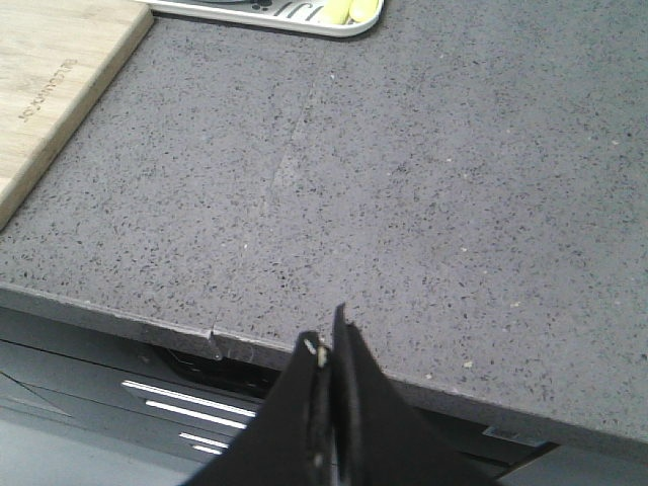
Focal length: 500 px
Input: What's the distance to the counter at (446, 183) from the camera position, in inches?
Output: It's 13.3 in away.
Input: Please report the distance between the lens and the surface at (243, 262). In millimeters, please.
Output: Approximately 304 mm.
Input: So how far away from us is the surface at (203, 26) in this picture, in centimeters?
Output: Around 43.8 cm.
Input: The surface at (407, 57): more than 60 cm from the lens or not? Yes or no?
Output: No
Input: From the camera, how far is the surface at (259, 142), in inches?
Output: 14.2 in from the camera.
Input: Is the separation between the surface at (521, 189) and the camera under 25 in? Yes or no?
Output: Yes
